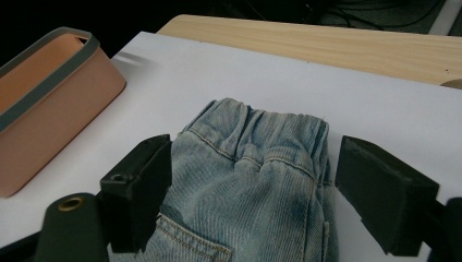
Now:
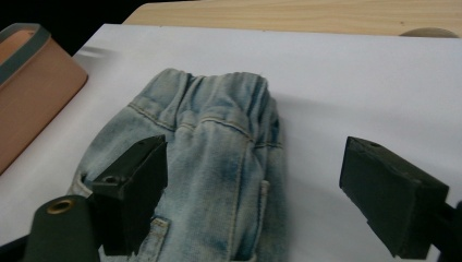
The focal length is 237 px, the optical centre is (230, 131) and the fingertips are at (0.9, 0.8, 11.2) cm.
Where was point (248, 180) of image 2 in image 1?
[314, 220]
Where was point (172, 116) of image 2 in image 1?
[233, 146]
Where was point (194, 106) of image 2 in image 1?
[255, 140]
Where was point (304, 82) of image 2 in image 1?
[351, 121]
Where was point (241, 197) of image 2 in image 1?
[308, 236]
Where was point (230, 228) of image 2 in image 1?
out of view
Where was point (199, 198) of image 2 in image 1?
[272, 235]
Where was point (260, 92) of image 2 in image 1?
[323, 136]
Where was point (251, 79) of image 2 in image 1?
[314, 122]
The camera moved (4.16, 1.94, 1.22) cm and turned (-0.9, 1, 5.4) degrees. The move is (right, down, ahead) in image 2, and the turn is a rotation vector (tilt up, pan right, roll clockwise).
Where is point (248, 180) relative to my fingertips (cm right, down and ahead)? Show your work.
Same point in image 1: (314, 220)
Lens distortion: small
With the camera's turn undone = (314, 220) rotated by (0.9, -1, -5.4) degrees = (317, 207)
Disparity in x = 317 − 248 = 69 px
Pixels from centre = 317 − 230 = 87 px
Depth = (focal length × move right − pixels from centre × move ahead) ÷ disparity = (237 × 4.16 − 87 × 1.22) ÷ 69 = (985.92 − 106.14) ÷ 69 = 879.78 ÷ 69 = 12.8 cm
Right of the camera = (x − centre x) × depth ÷ focal length = (248 − 230) × 12.8 ÷ 237 = 1.0 cm
Down from the camera = (y − centre y) × depth ÷ focal length = (180 − 131) × 12.8 ÷ 237 = 2.6 cm
Offset = (right, down, depth) − fingertips = (1.0, 2.6, 12.8) − (0.9, 0.8, 11.2) = (0.1, 1.8, 1.6) cm
If I closed now, would that point be between the fingertips? no
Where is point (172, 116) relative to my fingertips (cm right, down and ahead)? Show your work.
Same point in image 1: (233, 146)
Lens distortion: small
With the camera's turn undone = (233, 146) rotated by (0.9, -1, -5.4) degrees = (230, 142)
Disparity in x = 230 − 172 = 58 px
Pixels from centre = 230 − 230 = 0 px
Depth = (focal length × move right − pixels from centre × move ahead) ÷ disparity = (237 × 4.16 − 0 × 1.22) ÷ 58 = (985.92 − 0) ÷ 58 = 985.92 ÷ 58 = 17.0 cm
Right of the camera = (x − centre x) × depth ÷ focal length = (172 − 230) × 17.0 ÷ 237 = -4.2 cm
Down from the camera = (y − centre y) × depth ÷ focal length = (116 − 131) × 17.0 ÷ 237 = -1.1 cm
Offset = (right, down, depth) − fingertips = (-4.2, -1.1, 17.0) − (0.9, 0.8, 11.2) = (-5.1, -1.9, 5.8) cm
If I closed now, would that point be between the fingertips? no
